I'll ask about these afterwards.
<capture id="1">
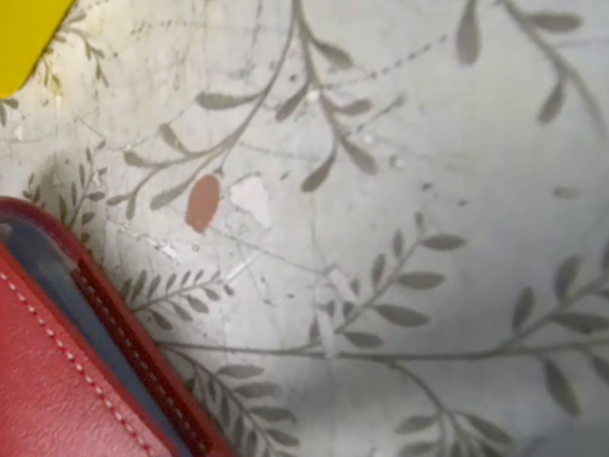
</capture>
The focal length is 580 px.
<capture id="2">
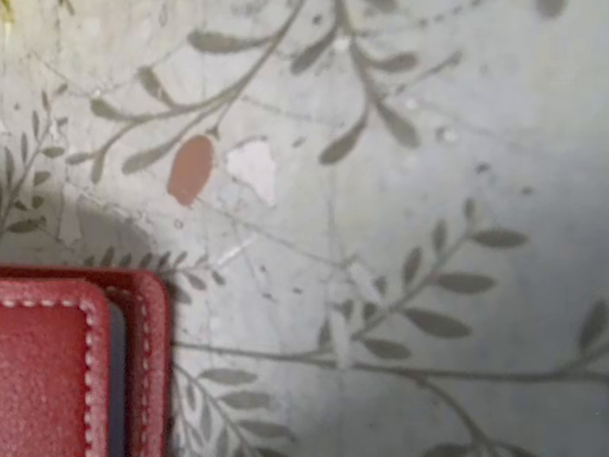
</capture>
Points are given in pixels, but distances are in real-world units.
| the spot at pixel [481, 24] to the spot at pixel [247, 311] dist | 46 mm |
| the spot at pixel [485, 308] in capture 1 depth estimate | 94 mm |
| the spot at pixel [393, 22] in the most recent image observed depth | 85 mm |
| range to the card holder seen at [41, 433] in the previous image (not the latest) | 99 mm |
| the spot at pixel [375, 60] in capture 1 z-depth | 102 mm |
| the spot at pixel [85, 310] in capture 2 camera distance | 80 mm |
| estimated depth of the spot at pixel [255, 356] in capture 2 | 90 mm |
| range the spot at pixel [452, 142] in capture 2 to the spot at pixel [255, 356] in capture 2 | 39 mm |
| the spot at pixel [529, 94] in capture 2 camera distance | 80 mm |
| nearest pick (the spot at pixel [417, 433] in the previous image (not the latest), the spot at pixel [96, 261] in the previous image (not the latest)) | the spot at pixel [417, 433] in the previous image (not the latest) |
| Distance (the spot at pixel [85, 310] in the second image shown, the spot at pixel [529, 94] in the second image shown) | 63 mm |
